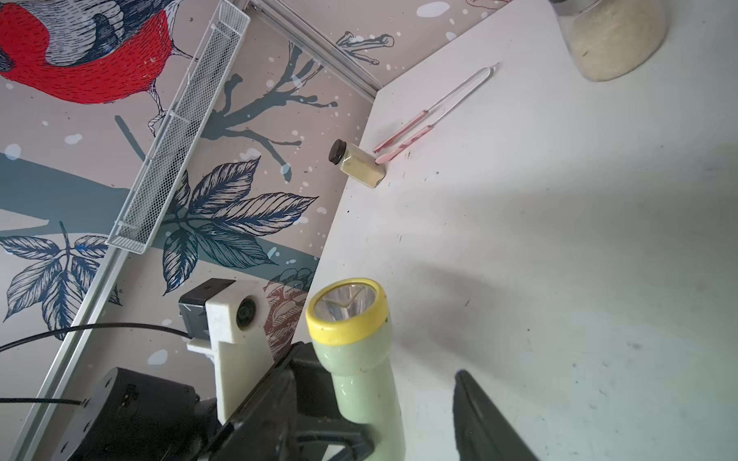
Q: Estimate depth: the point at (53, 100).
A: Around 47.6 cm.
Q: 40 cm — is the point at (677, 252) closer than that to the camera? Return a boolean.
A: True
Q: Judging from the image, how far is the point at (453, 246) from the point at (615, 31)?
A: Around 22.9 cm.
